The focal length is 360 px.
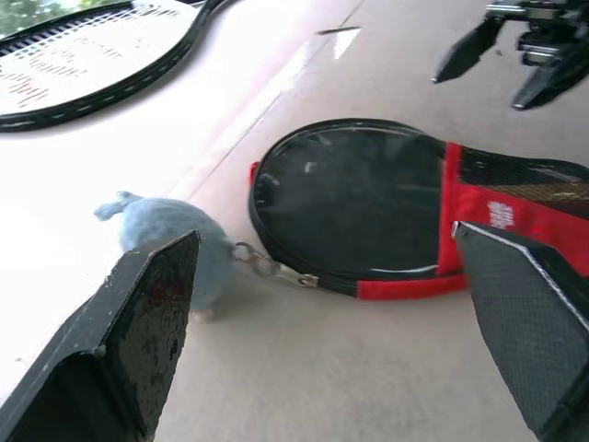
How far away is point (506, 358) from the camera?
0.077 m

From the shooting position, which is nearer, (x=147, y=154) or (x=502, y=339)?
(x=502, y=339)

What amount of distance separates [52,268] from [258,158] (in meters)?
0.178

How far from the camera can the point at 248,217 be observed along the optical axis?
0.915 ft

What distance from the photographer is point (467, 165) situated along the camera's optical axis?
291 mm

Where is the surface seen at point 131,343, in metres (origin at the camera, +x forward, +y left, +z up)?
(0.063, 0.029, -0.021)

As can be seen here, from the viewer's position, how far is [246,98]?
388mm

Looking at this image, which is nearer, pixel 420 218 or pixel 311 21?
pixel 420 218

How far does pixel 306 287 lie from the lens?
0.243 metres

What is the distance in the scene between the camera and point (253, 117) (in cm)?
36.4

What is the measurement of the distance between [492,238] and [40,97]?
1.509ft

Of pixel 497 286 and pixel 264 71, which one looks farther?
pixel 264 71

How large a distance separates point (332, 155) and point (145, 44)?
12.62 inches

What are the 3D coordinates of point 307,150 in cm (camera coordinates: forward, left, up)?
(31.4, -1.0, 6.3)

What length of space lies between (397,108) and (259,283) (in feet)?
0.769

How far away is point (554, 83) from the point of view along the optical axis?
0.236 meters

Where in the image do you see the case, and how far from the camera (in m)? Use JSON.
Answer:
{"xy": [369, 198], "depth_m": 0.280}

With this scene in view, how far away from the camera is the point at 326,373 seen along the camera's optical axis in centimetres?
20.5
